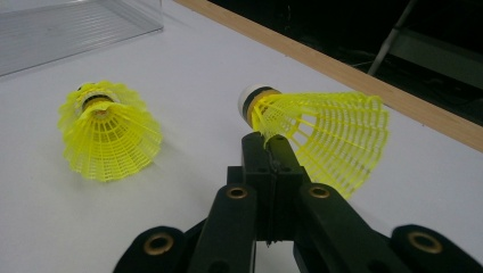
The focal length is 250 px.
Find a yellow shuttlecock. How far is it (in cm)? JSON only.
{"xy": [109, 127], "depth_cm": 21.8}
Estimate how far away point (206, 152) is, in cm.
22.5
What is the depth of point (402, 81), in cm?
154.5
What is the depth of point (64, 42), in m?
0.318
